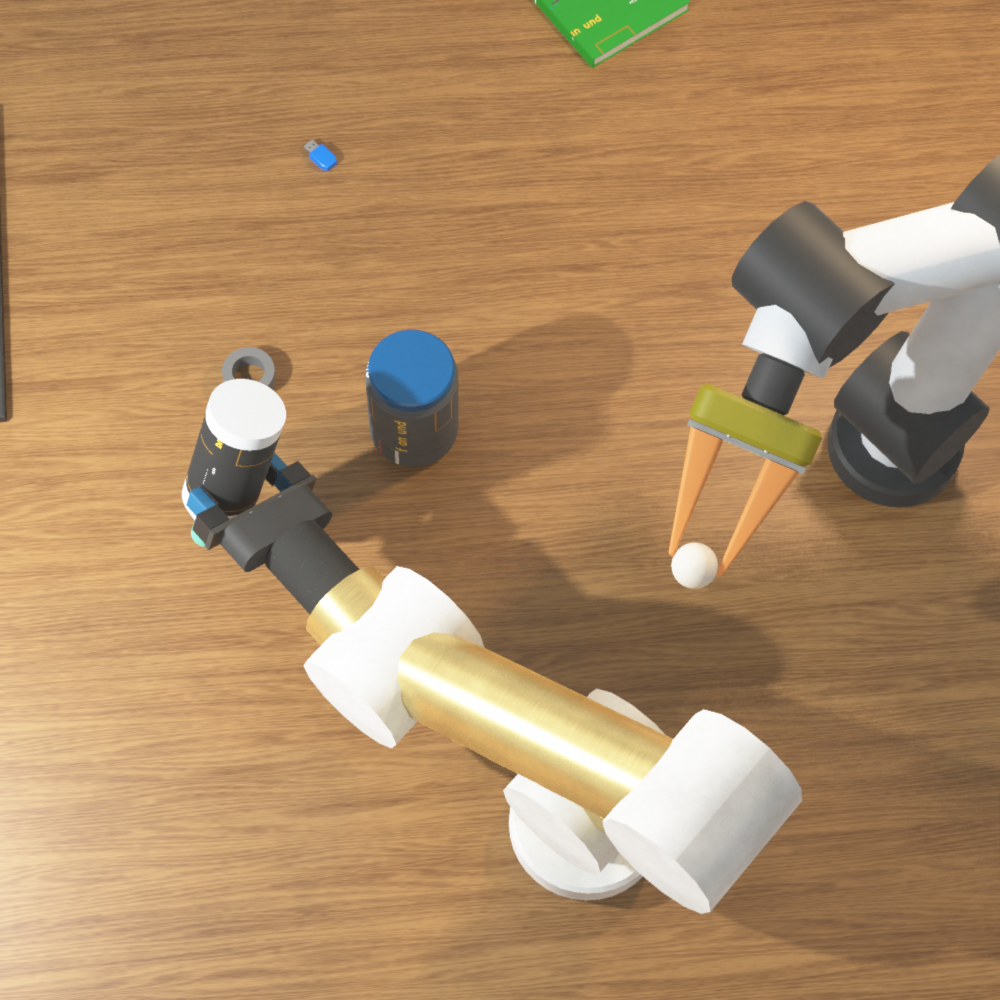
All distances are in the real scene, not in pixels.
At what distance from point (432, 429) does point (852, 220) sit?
0.516 metres

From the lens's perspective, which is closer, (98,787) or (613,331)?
(98,787)

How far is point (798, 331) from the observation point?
5.782 ft

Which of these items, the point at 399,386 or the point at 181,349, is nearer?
the point at 399,386

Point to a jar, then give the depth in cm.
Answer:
[412, 397], 192.3 cm

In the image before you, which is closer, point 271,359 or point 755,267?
point 755,267

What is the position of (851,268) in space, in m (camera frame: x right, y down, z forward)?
(0.292, -0.192, 1.748)

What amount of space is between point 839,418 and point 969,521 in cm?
15.9

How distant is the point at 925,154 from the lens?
7.203 ft

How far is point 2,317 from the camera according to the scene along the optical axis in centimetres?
208.6

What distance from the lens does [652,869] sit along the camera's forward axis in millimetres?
1616

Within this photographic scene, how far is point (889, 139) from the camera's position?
7.224 feet

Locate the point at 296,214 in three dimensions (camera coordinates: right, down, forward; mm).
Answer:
(-208, -291, 2152)

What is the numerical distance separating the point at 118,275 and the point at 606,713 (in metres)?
0.761

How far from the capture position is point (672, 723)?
1.942 m

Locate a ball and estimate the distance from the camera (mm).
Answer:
(694, 565), 1796 mm

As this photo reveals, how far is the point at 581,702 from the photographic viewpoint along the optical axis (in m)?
1.678

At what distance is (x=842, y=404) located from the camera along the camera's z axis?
197.0cm

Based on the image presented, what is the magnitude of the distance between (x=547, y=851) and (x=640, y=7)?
926 mm
